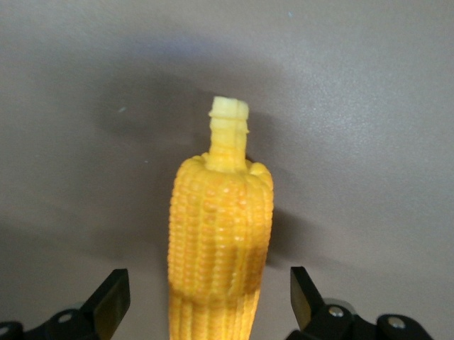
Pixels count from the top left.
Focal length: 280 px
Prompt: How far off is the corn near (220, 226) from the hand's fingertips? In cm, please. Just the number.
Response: 6

